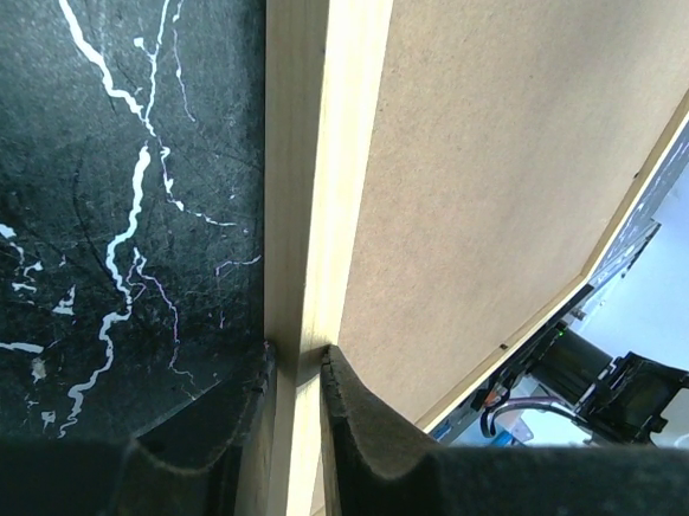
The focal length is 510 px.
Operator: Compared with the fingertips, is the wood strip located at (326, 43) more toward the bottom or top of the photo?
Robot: top
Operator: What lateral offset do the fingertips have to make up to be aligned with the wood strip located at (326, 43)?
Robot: 0.7 cm to the right
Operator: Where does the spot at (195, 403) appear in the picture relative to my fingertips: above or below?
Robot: below
